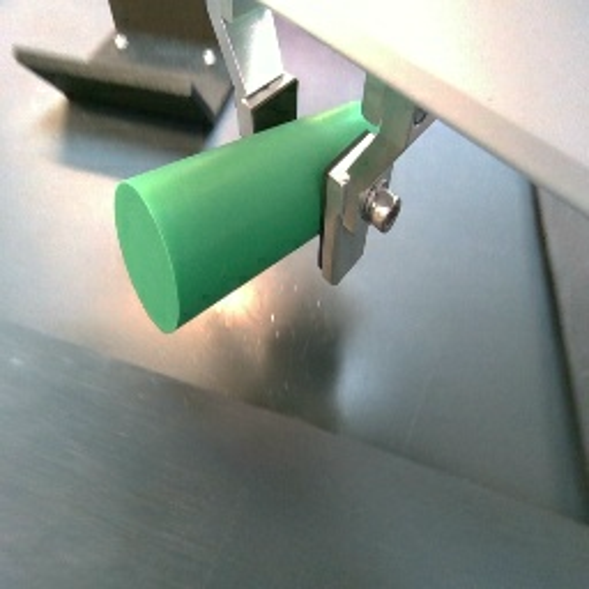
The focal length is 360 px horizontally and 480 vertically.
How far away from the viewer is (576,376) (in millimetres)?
149

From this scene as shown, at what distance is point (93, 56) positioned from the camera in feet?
0.917

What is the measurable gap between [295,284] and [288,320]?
0.058ft

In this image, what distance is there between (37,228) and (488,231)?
0.836 ft

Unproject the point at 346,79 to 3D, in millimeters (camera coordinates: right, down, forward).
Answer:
(45, -125, 277)

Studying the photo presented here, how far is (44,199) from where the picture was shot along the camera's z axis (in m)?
0.213

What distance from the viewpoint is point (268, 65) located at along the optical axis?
4.96 inches

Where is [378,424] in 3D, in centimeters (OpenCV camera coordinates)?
(3.8, 4.1, 14.9)

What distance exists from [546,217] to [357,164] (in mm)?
151

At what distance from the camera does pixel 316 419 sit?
15.0 centimetres

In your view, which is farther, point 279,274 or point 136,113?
point 136,113

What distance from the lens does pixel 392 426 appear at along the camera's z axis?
0.486 ft

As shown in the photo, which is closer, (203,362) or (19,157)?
(203,362)

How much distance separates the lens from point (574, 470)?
0.140 meters

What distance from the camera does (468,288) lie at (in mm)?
182

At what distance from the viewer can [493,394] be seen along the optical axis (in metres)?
0.155

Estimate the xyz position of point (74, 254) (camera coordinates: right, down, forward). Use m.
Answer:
(-0.115, -0.016, 0.193)

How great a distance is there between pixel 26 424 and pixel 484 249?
0.688ft

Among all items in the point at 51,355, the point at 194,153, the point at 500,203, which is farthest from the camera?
the point at 194,153

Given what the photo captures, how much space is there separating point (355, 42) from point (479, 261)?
0.508 ft

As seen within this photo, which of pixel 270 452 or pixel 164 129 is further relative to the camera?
pixel 164 129

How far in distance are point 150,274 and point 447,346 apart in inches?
5.23

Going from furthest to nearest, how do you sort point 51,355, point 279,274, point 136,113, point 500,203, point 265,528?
point 136,113 > point 500,203 > point 279,274 > point 51,355 > point 265,528
